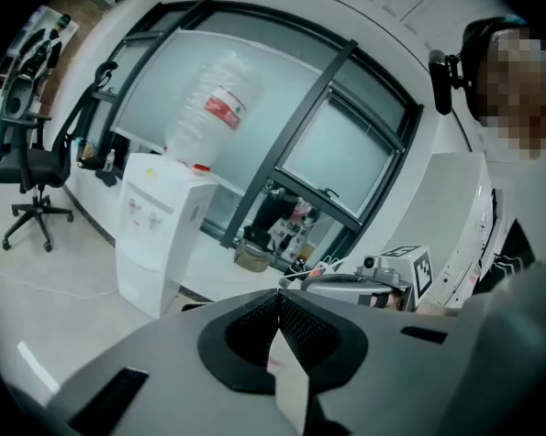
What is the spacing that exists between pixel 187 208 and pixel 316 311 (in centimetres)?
50.0

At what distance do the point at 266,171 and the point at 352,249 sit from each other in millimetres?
923

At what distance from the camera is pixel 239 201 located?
107.1cm

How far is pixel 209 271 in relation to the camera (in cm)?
78.6

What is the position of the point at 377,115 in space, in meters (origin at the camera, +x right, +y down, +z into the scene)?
(0.818, -0.819, 0.786)

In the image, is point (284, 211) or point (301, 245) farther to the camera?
point (301, 245)

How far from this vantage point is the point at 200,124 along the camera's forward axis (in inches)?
15.03

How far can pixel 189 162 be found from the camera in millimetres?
456

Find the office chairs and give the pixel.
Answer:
[35,168]

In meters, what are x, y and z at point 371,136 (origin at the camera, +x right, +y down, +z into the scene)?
(0.808, -0.691, 0.904)

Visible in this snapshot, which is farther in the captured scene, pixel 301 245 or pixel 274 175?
pixel 301 245

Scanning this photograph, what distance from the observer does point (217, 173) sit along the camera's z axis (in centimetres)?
97.6

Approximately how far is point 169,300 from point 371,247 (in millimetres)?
1384

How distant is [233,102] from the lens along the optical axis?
395 millimetres

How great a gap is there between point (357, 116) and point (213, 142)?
3.621ft

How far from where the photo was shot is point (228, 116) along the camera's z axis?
1.374 feet

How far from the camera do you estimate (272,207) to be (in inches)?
45.20

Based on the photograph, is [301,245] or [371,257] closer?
[371,257]
